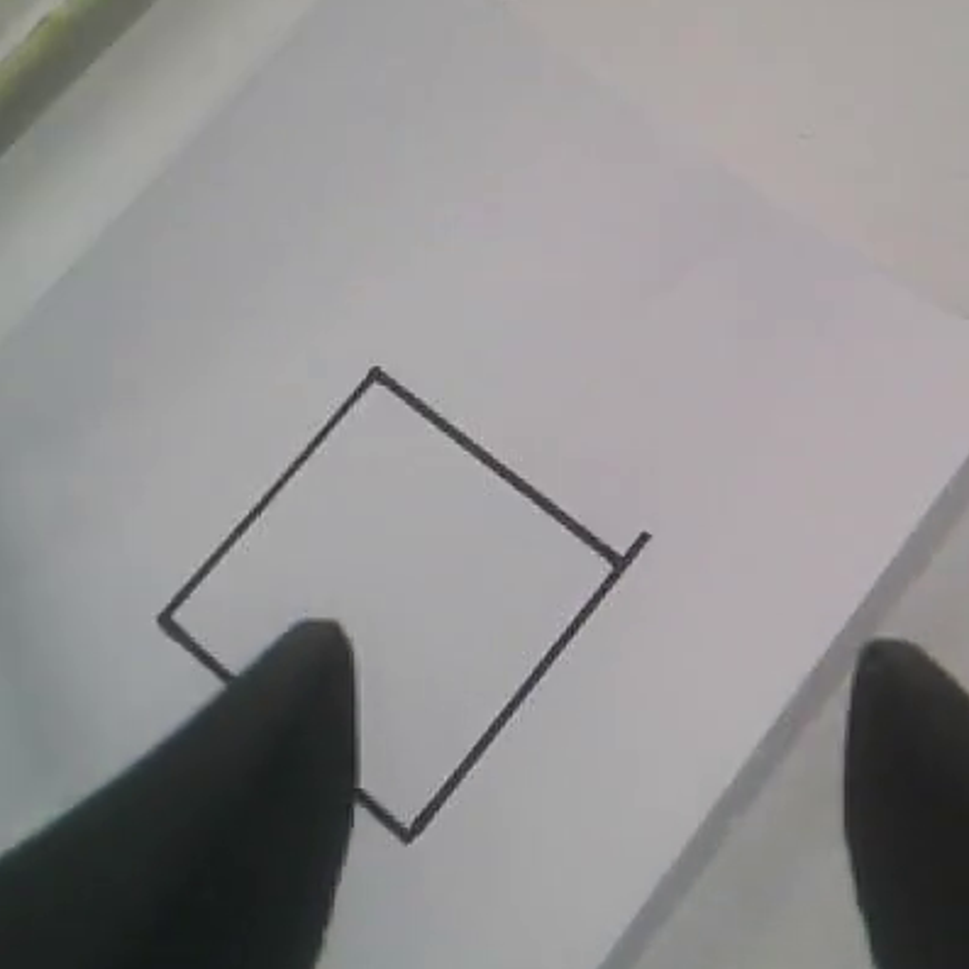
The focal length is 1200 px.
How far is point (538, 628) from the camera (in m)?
0.293
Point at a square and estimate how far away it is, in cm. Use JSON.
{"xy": [406, 591], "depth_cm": 29.7}
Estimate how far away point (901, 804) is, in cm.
10.2
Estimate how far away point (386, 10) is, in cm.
35.6
